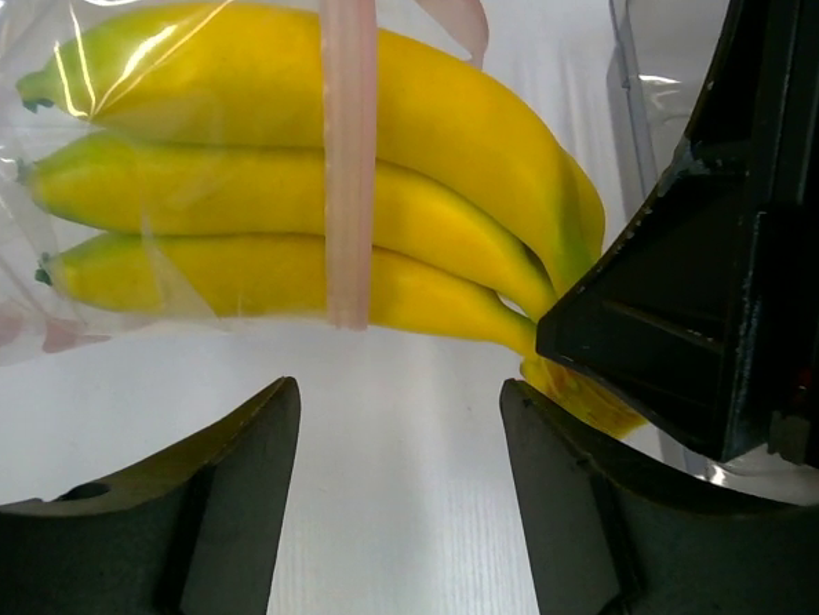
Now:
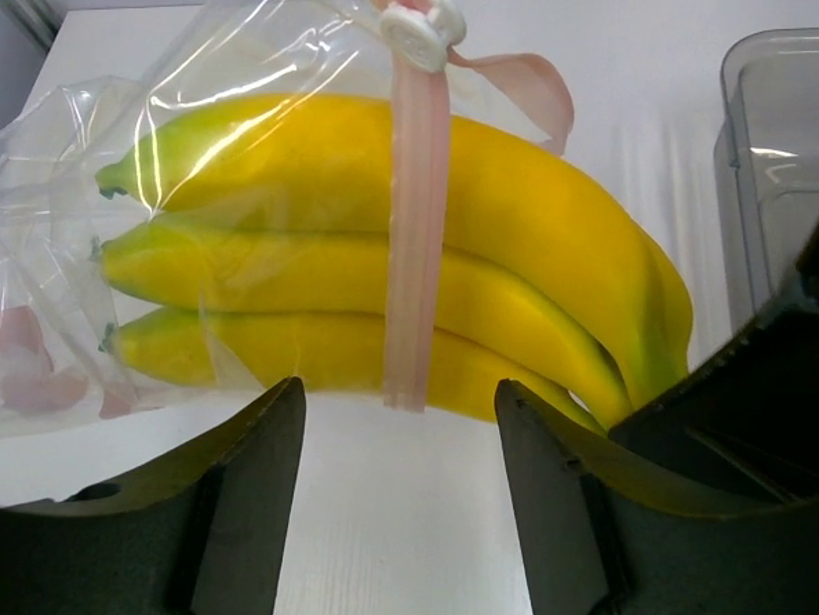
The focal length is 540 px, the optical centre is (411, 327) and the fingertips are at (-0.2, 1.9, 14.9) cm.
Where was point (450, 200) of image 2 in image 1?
[379, 112]
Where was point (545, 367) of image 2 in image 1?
[475, 273]
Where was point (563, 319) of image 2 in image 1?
[489, 224]
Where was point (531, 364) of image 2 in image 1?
[461, 272]
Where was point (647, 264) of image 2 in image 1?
[563, 170]
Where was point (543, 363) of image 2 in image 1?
[474, 270]
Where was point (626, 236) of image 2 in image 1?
[544, 144]
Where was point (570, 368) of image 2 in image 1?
[499, 272]
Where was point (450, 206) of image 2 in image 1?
[380, 118]
